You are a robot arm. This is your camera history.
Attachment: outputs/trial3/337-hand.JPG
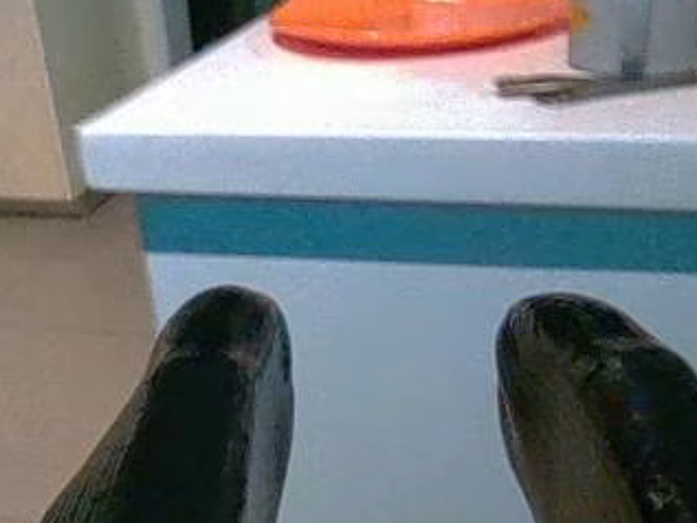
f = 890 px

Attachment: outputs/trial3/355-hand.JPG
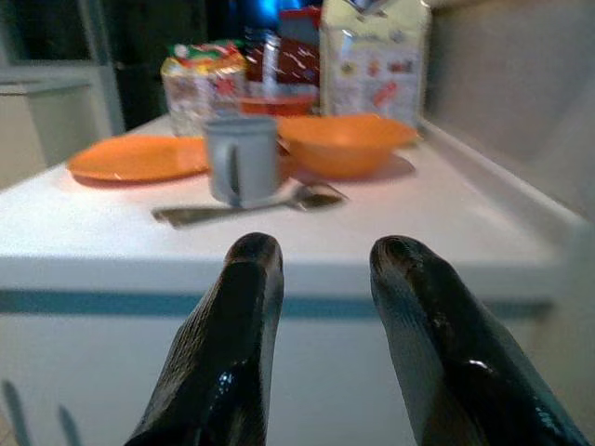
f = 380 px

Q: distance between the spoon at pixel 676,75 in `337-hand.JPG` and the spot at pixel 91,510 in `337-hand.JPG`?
464 millimeters

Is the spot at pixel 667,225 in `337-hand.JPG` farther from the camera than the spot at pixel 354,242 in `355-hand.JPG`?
yes

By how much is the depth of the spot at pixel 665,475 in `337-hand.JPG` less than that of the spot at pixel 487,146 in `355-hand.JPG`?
353 millimeters

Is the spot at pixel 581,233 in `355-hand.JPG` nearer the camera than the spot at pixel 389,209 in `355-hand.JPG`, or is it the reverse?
the spot at pixel 581,233 in `355-hand.JPG`

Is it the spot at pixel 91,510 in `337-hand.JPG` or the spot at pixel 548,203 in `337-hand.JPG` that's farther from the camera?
the spot at pixel 548,203 in `337-hand.JPG`

